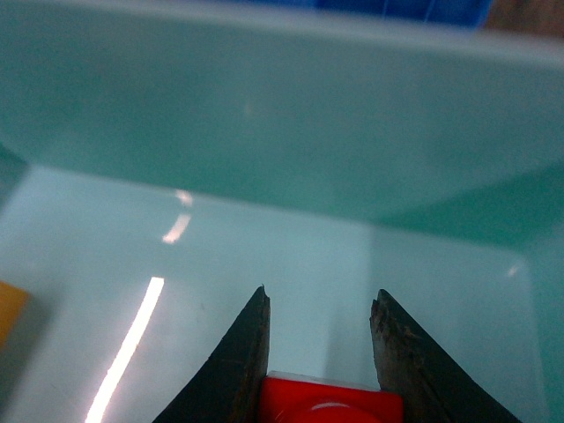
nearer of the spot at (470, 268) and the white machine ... No white machine in this image.
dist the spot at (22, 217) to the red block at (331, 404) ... 18.3 centimeters.
